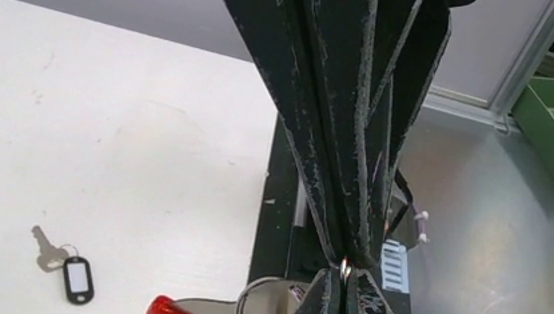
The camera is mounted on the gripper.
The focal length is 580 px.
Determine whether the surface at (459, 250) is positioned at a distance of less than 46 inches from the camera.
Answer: yes
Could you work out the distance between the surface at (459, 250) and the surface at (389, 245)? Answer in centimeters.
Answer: 9.0 centimeters
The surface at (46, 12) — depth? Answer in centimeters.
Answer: 80.3 centimeters
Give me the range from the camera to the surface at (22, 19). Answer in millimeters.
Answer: 782 millimeters
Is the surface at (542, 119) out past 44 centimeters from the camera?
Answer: yes
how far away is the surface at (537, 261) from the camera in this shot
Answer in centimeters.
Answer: 65.9 centimeters
